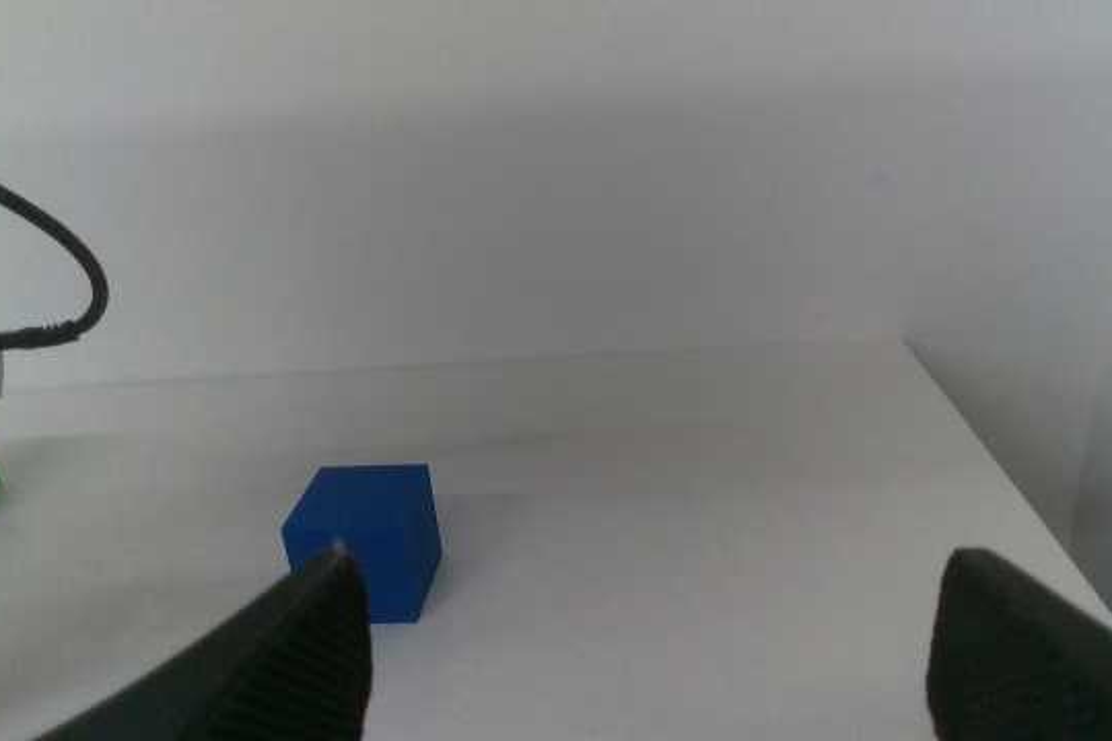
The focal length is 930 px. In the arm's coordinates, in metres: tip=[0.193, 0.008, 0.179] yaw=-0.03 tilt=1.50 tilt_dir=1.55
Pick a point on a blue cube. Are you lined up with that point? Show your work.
Blue cube: pixel (365, 507)
Where the gripper would land if lowered vertically: below the image
Error right in the image ≈ -0.113 m
Error up in the image ≈ 0.245 m
Image right, in the arm's axes = (cos(yaw), sin(yaw)) = (cos(-0.03), sin(-0.03)) = (1.000, -0.030)
Image up, in the arm's axes = (-sin(yaw), cos(yaw)) = (0.030, 1.000)
Move = error right × image right + error up × image up = -0.113 × (1.000, -0.030) + 0.245 × (0.030, 1.000) = (-0.106, 0.248) m
Goal = tip + move = (0.193, 0.008) + (-0.106, 0.248) = (0.087, 0.256) m
Length of the move = √((-0.106)² + 0.248²) = 0.270 m
Lined up (within 0.02 m)? 0.270 ≥ 0.02, so no
